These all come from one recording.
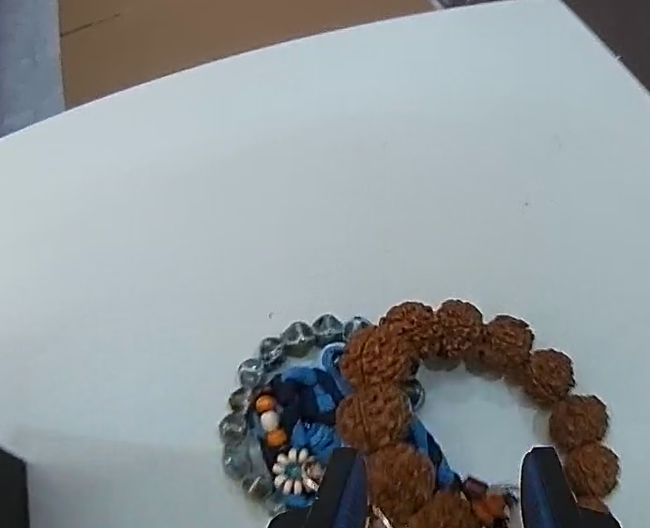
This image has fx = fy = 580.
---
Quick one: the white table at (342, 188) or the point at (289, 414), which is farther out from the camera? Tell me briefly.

The farther one is the white table at (342, 188).

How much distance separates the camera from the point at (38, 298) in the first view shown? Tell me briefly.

196mm or so.

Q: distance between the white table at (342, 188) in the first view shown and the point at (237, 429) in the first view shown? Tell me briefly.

It comes to 99mm.

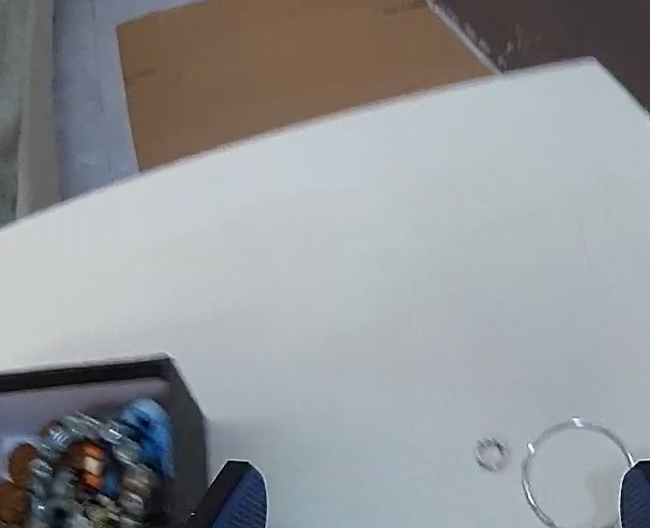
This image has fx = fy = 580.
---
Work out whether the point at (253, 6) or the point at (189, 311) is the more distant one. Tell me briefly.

The more distant is the point at (253, 6).

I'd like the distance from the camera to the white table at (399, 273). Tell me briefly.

I'd estimate 271mm.

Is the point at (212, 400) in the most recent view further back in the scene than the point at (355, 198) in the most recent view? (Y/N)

N

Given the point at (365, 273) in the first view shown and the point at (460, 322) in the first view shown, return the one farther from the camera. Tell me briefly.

The point at (365, 273) in the first view shown, it's more distant.

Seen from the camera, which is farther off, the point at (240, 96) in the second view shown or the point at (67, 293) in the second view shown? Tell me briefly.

That would be the point at (240, 96) in the second view shown.

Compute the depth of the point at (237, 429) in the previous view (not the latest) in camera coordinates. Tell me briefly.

168mm, roughly.

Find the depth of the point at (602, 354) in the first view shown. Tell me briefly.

The camera is 185mm from the point at (602, 354) in the first view shown.

